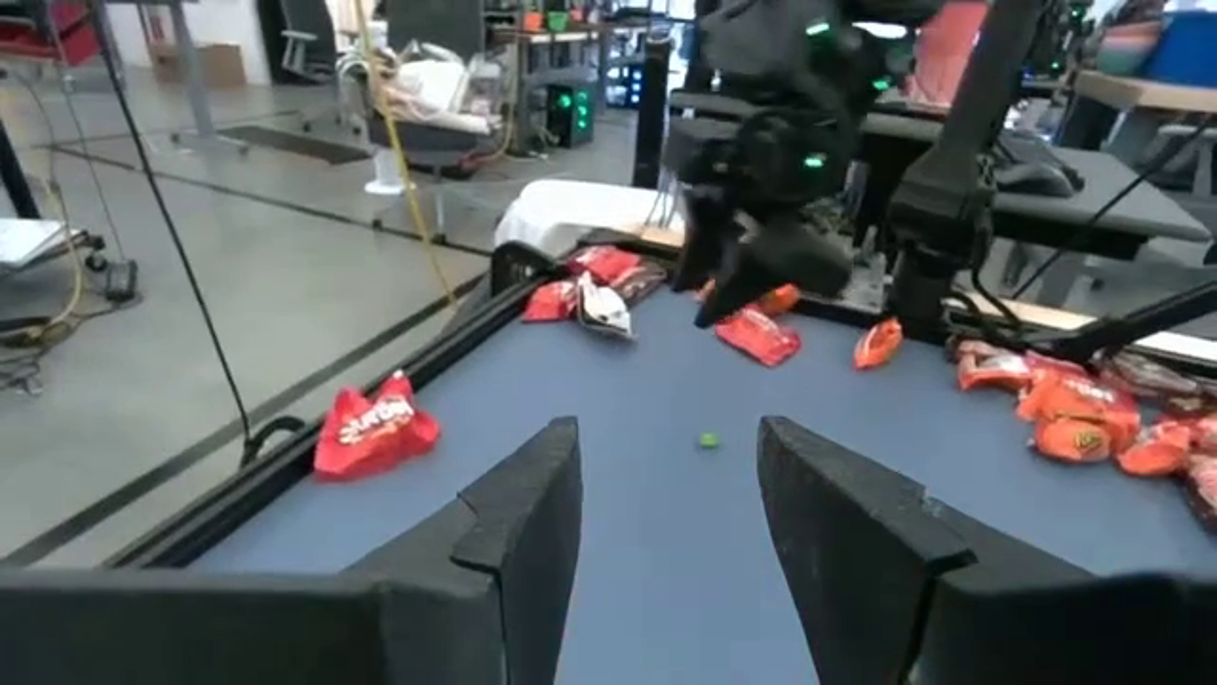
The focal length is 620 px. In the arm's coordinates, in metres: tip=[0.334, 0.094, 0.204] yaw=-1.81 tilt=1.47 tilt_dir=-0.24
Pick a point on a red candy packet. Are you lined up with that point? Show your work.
Red candy packet: pixel (383, 430)
Going straight down, the gripper lands: below the image
Gap right in the image ~ -0.148 m
Gap up in the image ~ 0.242 m
Image right, in the arm's axes = (cos(yaw), sin(yaw)) = (cos(-1.81), sin(-1.81)) = (-0.237, -0.972)
Image up, in the arm's axes = (-sin(yaw), cos(yaw)) = (0.972, -0.237)
Move = gap right * image right + gap up * image up = -0.148 * (-0.237, -0.972) + 0.242 * (0.972, -0.237) = (0.270, 0.087) m
Target = tip + move = (0.334, 0.094) + (0.270, 0.087) = (0.604, 0.181) m
Distance to move = sqrt(0.270**2 + 0.087**2) = 0.284 m
Lined up (within 0.02 m)? 0.284 >= 0.02, so no
